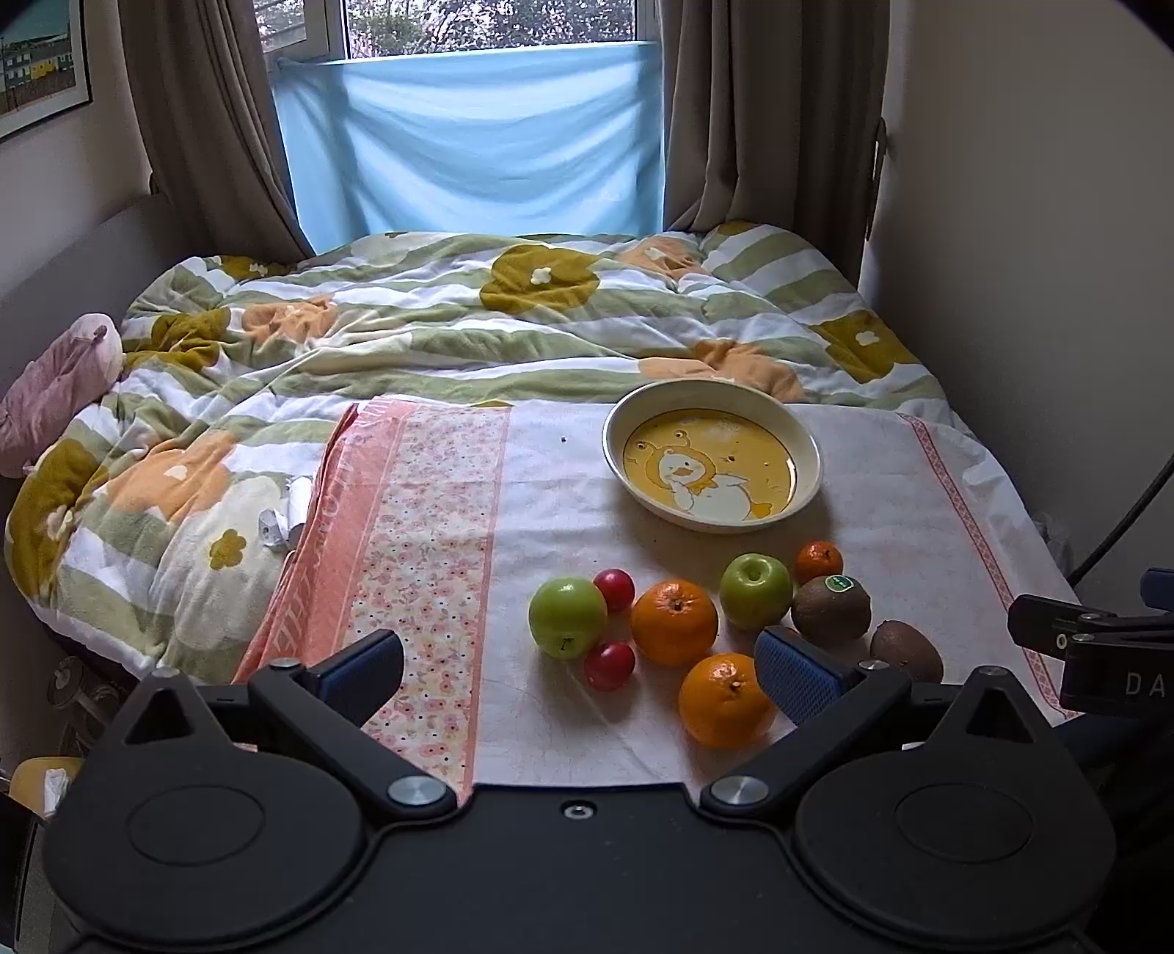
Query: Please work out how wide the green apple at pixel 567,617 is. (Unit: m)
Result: Best guess: 0.052 metres.
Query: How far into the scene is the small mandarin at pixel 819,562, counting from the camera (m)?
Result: I'd say 0.386 metres.
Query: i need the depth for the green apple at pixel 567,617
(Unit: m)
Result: Approximately 0.345 metres.
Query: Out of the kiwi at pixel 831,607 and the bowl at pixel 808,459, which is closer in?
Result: I'd say the kiwi.
